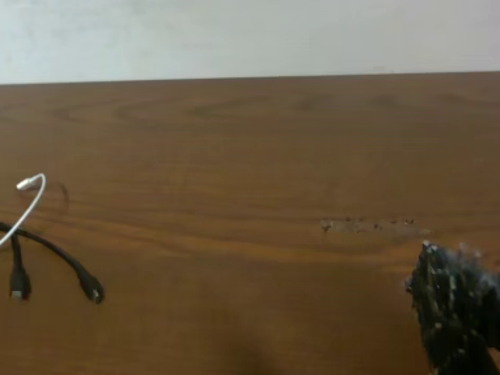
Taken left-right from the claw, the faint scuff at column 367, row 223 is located 5.5 inches right.
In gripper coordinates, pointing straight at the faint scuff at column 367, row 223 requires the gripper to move down.
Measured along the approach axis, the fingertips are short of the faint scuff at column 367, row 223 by 8.3 inches.
